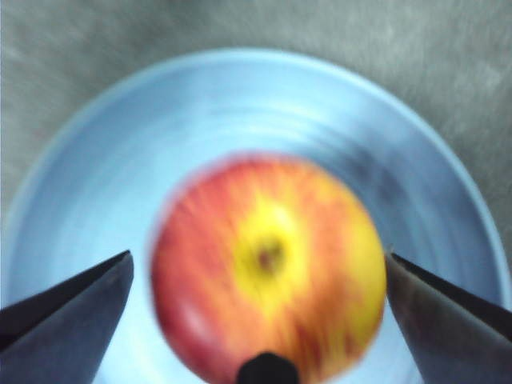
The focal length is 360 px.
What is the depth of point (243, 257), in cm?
8.8
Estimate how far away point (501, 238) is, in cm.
14.3
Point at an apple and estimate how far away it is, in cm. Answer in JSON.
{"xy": [267, 263], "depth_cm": 8.8}
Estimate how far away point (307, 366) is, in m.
0.084
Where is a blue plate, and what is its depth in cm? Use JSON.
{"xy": [198, 108], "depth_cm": 16.4}
